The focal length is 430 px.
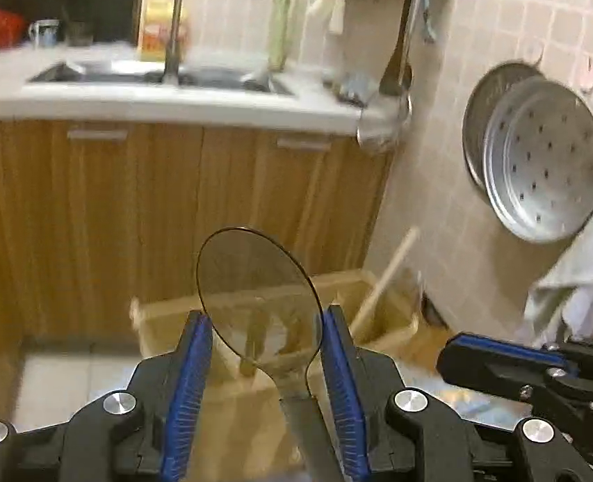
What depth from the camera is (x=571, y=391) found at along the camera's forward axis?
0.121 m

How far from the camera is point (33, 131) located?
0.821 meters

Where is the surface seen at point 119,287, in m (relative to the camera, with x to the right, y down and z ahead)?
(-0.491, 0.135, 1.121)

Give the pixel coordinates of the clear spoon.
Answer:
(261,306)

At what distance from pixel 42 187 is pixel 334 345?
3.351ft

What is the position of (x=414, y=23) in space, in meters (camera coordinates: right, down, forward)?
(0.281, -0.494, 0.871)

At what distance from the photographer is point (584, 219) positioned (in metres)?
0.529

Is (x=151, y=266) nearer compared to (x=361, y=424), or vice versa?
(x=361, y=424)

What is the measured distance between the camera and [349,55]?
1.329m

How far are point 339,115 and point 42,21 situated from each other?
3.562 ft

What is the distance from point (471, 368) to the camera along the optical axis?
15.7cm

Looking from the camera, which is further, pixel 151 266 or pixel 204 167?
pixel 151 266

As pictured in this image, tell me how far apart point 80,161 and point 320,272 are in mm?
750

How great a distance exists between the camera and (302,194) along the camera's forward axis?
44.30 inches

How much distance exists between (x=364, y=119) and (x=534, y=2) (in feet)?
1.710

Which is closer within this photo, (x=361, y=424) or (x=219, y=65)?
(x=361, y=424)

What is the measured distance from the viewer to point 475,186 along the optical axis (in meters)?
0.840

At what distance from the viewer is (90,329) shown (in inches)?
46.07
